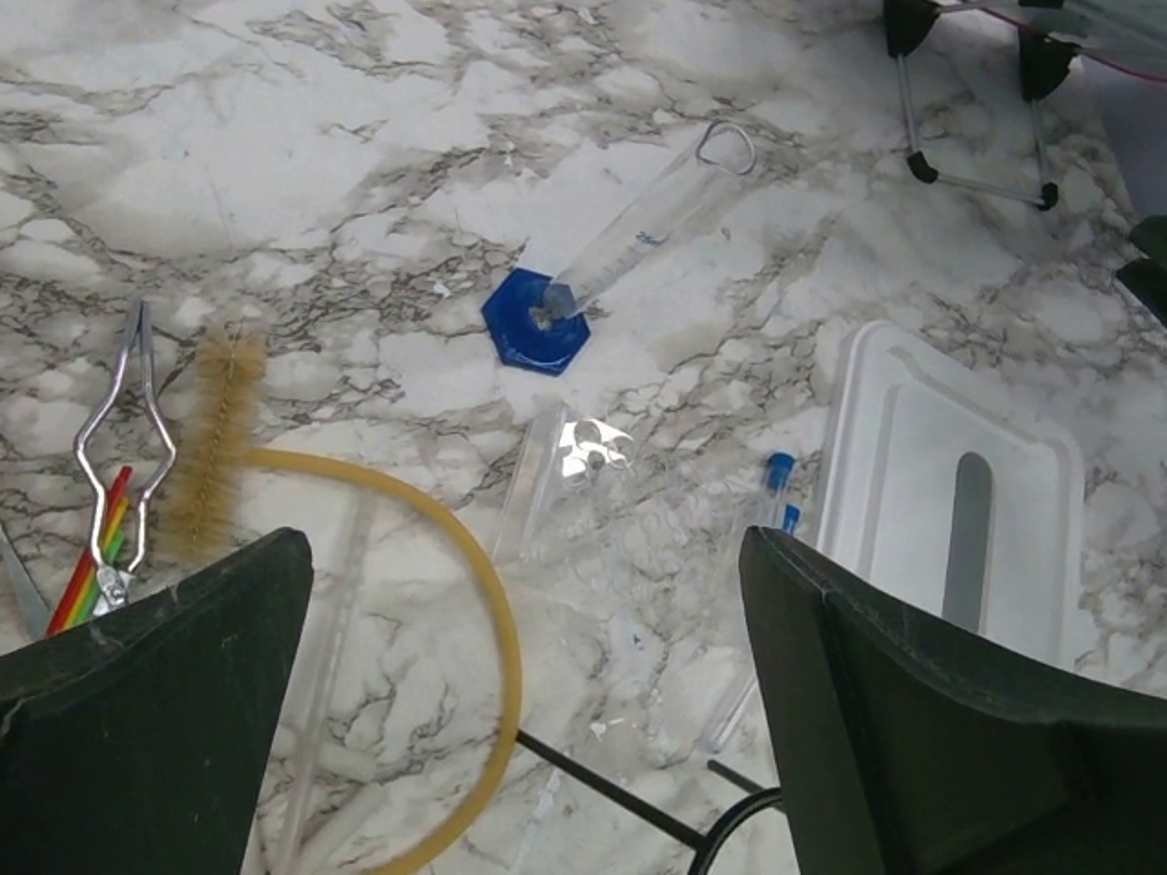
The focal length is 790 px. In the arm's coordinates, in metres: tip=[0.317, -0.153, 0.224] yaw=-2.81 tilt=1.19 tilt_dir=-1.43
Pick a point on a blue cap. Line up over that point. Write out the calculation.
Blue cap: at (783, 463)
Spot straight below the gripper: (335, 614)
Offset right in the picture: about 0.235 m
Offset up in the picture: about 0.087 m
Picture right, in the arm's axes = (cos(yaw), sin(yaw)) = (cos(-2.81), sin(-2.81)) = (-0.946, -0.326)
Picture up, in the arm's axes = (-sin(yaw), cos(yaw)) = (0.326, -0.946)
Move = offset right * picture right + offset up * picture up = 0.235 * (-0.946, -0.326) + 0.087 * (0.326, -0.946) = (-0.194, -0.159) m
Target = tip + move = (0.317, -0.153) + (-0.194, -0.159) = (0.123, -0.312) m
Distance to move = sqrt((-0.194)^2 + (-0.159)^2) = 0.251 m
Already lined up (within 0.02 m)? 0.251 >= 0.02, so no
